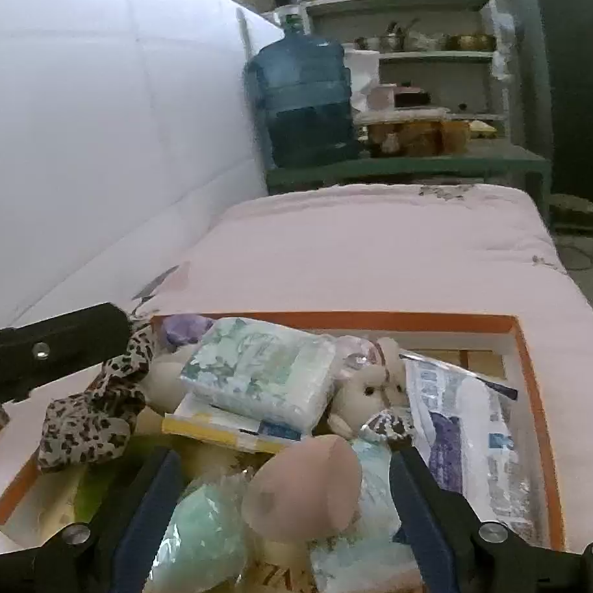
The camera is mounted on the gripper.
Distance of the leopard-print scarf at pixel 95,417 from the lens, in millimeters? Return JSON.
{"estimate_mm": 215}
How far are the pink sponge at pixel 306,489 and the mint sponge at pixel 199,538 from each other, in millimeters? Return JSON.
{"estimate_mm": 57}
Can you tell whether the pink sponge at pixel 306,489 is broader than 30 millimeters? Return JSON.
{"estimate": true}
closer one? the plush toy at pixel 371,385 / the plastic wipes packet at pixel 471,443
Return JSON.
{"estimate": "plastic wipes packet"}
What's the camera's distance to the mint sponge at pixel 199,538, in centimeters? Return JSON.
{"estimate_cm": 15.4}
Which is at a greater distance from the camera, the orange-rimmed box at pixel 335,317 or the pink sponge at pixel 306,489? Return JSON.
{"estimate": "orange-rimmed box"}
